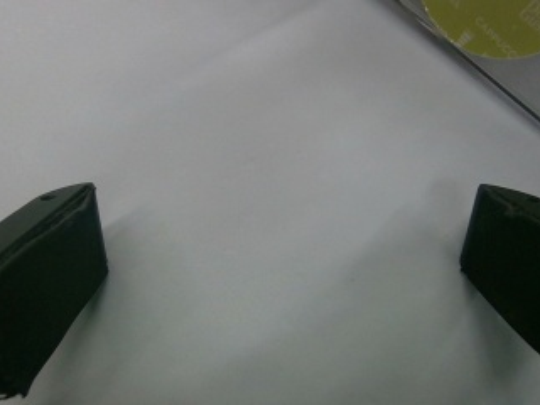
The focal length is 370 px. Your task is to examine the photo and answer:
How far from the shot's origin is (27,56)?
12.3 centimetres

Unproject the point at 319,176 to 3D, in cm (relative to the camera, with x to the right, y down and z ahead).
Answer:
(1.5, -0.8, 10.8)

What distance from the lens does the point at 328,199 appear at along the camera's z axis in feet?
0.346

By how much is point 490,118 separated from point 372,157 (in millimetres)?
42

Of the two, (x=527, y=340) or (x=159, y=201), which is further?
(x=159, y=201)

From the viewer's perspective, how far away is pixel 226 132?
0.113 meters

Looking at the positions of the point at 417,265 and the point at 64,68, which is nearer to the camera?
the point at 417,265

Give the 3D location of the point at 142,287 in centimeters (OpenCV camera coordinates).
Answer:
(-3.3, 2.2, 9.3)

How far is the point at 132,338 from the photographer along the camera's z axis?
8.9 centimetres

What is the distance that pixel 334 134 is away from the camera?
0.114 m

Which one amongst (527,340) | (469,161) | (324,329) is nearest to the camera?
(527,340)

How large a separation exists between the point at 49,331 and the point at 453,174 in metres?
0.109

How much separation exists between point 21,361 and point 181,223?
50 mm

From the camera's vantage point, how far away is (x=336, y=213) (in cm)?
10.4

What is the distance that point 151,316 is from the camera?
91mm

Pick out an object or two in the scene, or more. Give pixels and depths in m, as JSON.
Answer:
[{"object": "yellow lid", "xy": [510, 21], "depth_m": 0.103}]

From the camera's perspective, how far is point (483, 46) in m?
0.112

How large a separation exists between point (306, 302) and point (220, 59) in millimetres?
84
